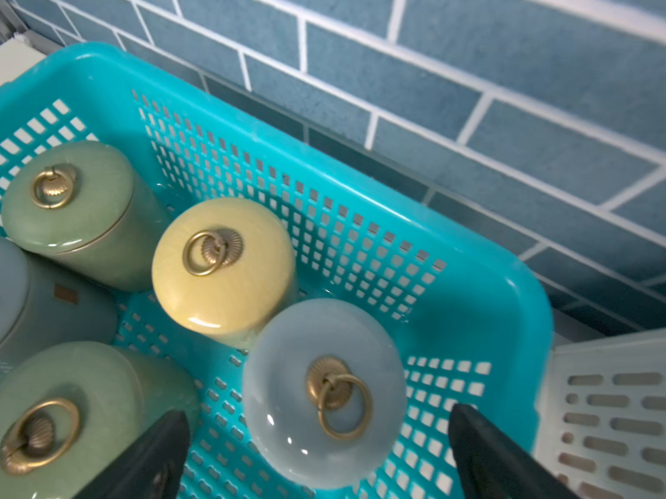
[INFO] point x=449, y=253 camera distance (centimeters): 16.3
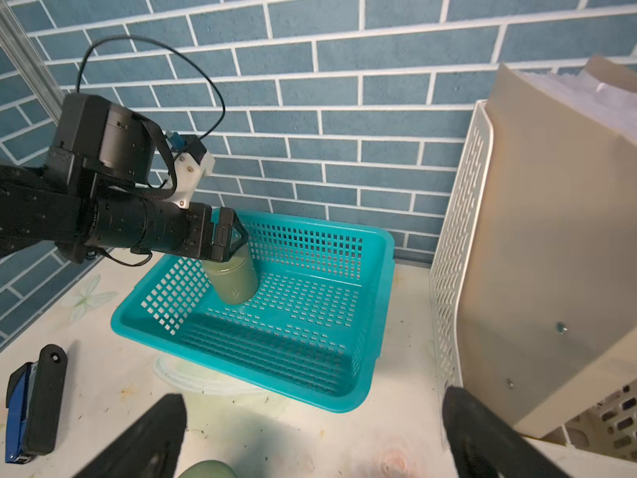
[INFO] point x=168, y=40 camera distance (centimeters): 41.6
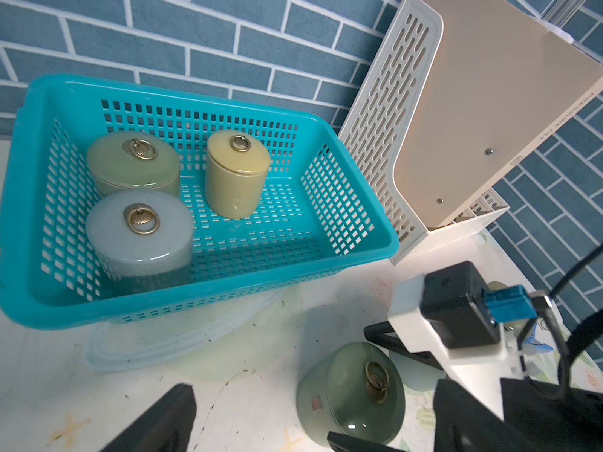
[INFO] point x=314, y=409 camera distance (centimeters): 22.4
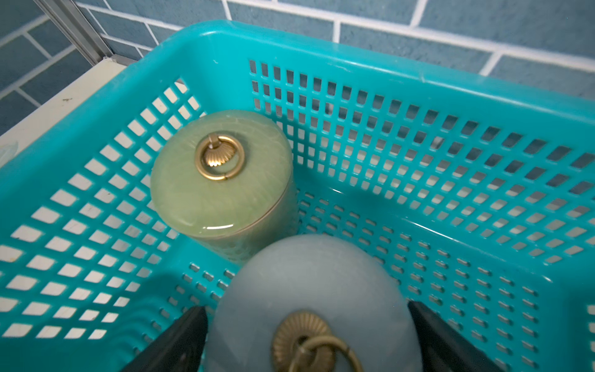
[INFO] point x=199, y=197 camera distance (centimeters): 10.3
